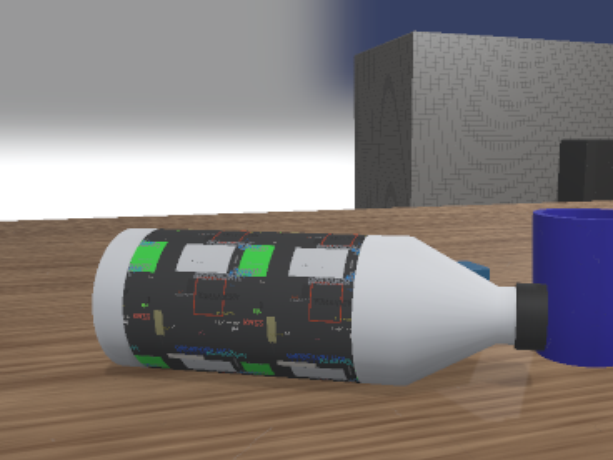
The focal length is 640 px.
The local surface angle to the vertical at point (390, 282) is 34 deg.
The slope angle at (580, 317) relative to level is 86 deg.
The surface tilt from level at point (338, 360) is 62 deg.
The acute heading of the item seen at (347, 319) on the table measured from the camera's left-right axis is 16 deg.
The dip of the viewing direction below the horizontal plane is 8 deg.
